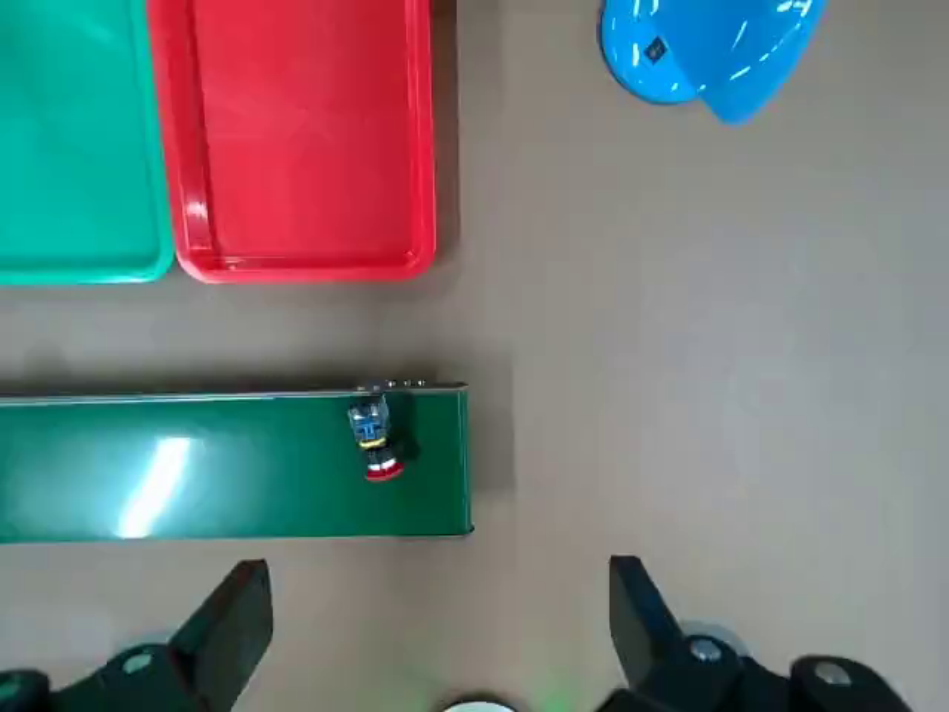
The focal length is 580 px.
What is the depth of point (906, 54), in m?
0.557
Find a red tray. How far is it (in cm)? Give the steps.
Location: (294, 103)
Endpoints: (165, 142), (431, 136)
Apparent span = √((431 − 165)² + (142 − 136)²) = 266 px
Actual span ≈ 26.0 cm
Depth = focal length × actual span / apparent span = 580 × 26.0 / 266 = 56.7 cm
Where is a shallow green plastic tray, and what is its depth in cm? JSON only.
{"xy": [83, 192], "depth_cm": 59.0}
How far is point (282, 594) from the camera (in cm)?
68.3
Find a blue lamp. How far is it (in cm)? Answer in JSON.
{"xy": [727, 52], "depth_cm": 28.1}
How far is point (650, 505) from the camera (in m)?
0.654
